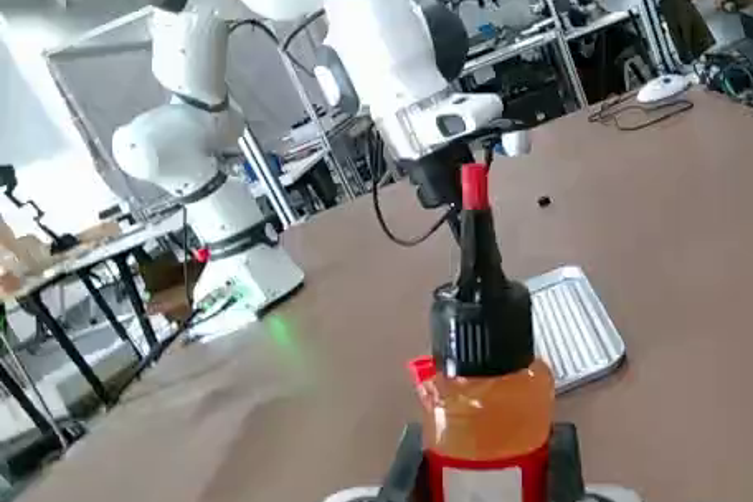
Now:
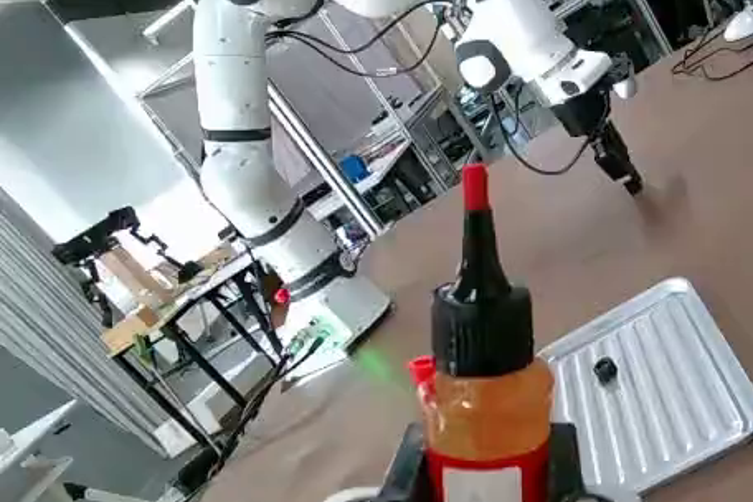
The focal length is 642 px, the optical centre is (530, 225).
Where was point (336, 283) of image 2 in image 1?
[258, 249]
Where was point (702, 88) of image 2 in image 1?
[612, 134]
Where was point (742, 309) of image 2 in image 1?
[619, 290]
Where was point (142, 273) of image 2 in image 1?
[11, 238]
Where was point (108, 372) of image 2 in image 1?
out of view
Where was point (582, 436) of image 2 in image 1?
hidden
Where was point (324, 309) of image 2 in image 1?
[242, 272]
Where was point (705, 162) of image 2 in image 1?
[606, 190]
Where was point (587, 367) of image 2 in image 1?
hidden
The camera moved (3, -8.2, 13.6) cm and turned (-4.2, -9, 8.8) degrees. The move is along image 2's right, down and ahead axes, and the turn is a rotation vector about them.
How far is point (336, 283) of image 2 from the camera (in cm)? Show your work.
Match in image 1: (258, 249)
Lens distortion: small
With the camera's turn undone = (258, 249) rotated by (4.2, 9, -8.8) degrees = (373, 234)
Parallax in y = 234 − 283 = -49 px
Pixels from centre = 234 − 225 = 9 px
Depth = (focal length × move down − pixels from centre × move ahead) ÷ parallax = (642 × (-8.2) − 9 × 13.6) ÷ (-49) = (-5264.4 − 122.4) ÷ (-49) = -5386.8 ÷ (-49) = 109.9 cm
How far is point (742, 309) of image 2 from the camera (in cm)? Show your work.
Match in image 1: (619, 290)
Lens distortion: small
With the camera's turn undone = (619, 290) rotated by (4.2, 9, -8.8) degrees = (730, 222)
Parallax in y = 222 − 309 = -87 px
Pixels from centre = 222 − 225 = -3 px
Depth = (focal length × move down − pixels from centre × move ahead) ÷ parallax = (642 × (-8.2) − (-3) × 13.6) ÷ (-87) = (-5264.4 − (-40.8)) ÷ (-87) = -5223.6 ÷ (-87) = 60.0 cm
